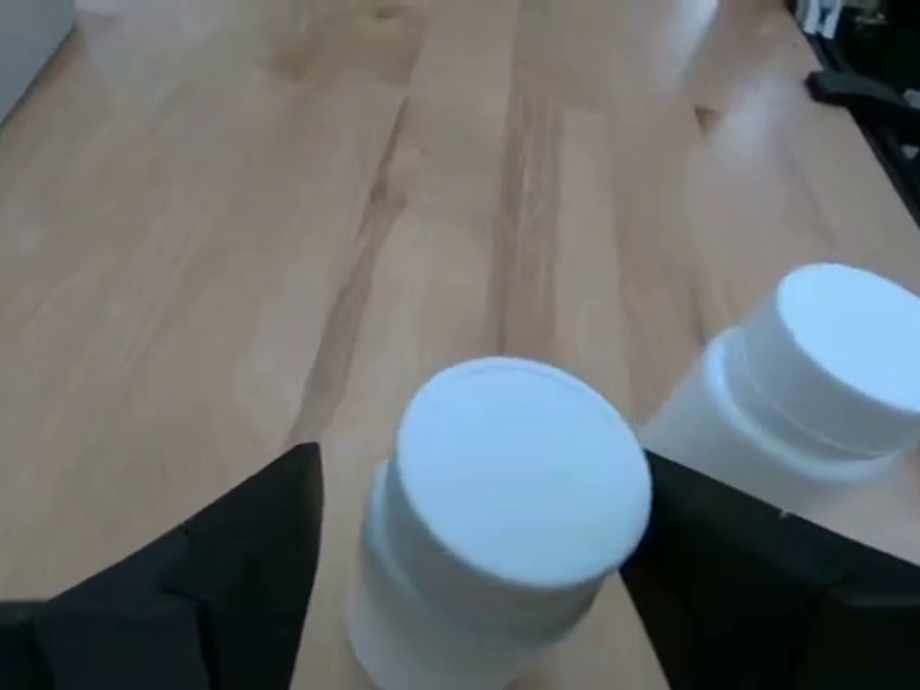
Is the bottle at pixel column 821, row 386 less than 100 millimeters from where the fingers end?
Yes.
